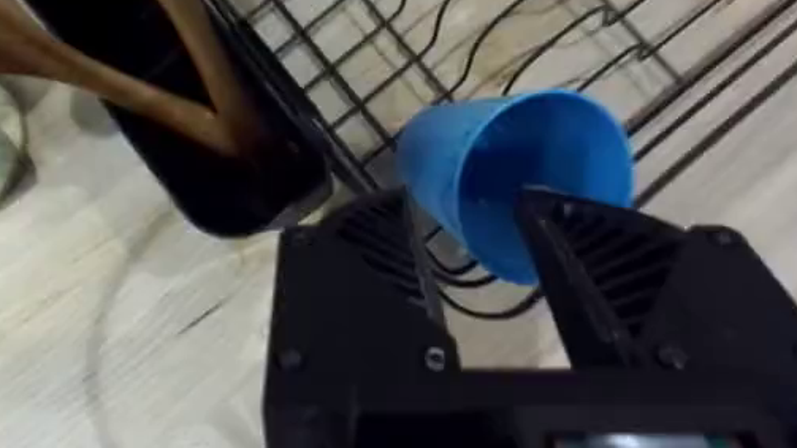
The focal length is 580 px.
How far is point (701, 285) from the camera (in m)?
0.141
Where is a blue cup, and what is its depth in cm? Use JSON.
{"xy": [491, 163], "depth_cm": 27.7}
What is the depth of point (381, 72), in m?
0.340
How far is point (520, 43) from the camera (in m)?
0.345
